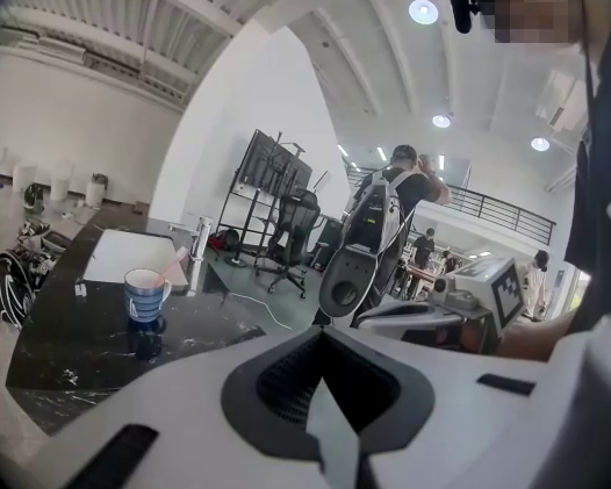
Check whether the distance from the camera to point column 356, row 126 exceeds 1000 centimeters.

Nope.

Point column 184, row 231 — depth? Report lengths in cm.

57.6 centimeters.

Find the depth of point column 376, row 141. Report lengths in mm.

Point column 376, row 141 sits about 6951 millimeters away.

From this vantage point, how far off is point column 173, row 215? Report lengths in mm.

1196 millimeters from the camera.

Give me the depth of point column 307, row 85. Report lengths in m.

Its depth is about 2.440 meters.

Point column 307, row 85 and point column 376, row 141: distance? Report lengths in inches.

I'd say 232.6 inches.

